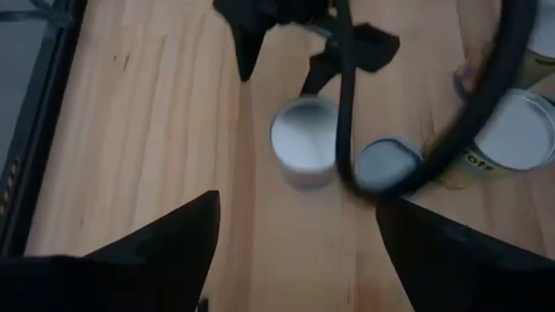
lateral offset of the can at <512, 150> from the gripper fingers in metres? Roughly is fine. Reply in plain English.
The TCP must translate sideways to align with the can at <512, 150>, by 0.17 meters to the right.

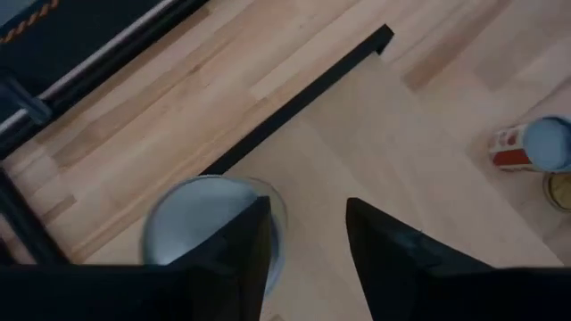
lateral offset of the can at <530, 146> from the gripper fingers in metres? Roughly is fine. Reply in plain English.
The TCP must translate sideways to align with the can at <530, 146>, by 0.26 meters to the right.

